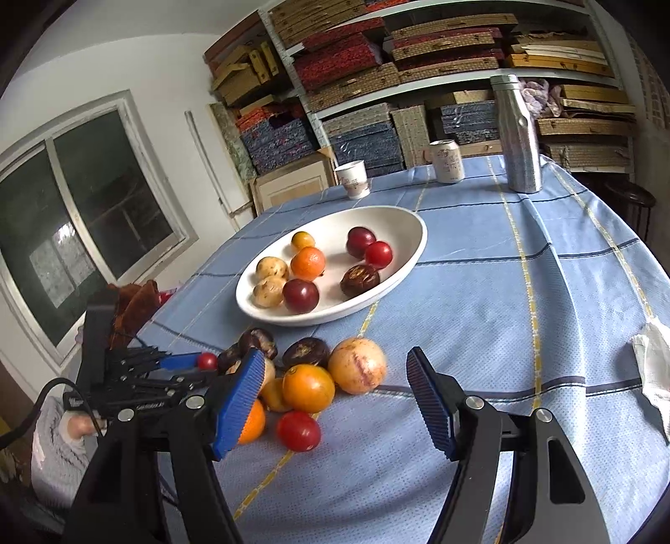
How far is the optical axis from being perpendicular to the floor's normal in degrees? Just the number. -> 29
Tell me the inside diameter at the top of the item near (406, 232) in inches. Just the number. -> 9.7
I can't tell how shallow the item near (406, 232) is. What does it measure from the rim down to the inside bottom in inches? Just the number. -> 1.2
